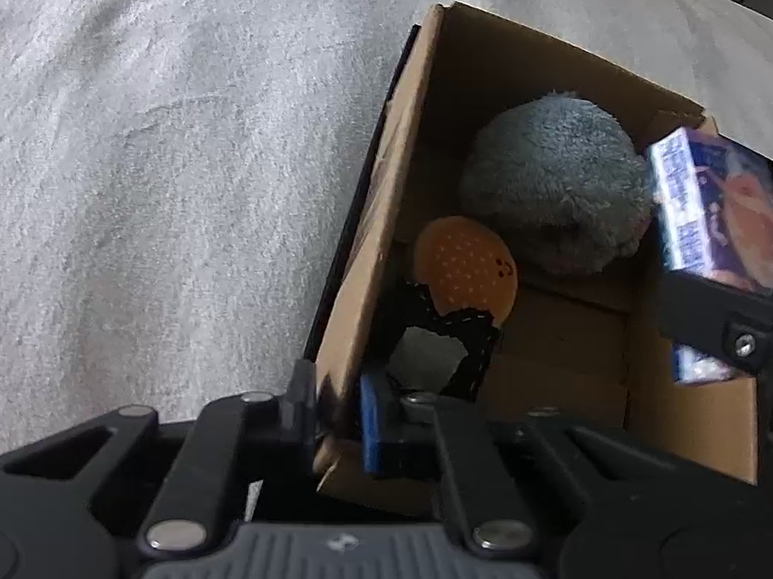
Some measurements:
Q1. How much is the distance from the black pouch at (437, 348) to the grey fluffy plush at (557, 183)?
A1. About 78 mm.

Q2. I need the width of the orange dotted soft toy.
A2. About 44 mm.

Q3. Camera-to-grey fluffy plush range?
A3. About 201 mm.

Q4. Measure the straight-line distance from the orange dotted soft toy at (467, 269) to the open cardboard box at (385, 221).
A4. About 77 mm.

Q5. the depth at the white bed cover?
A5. About 285 mm.

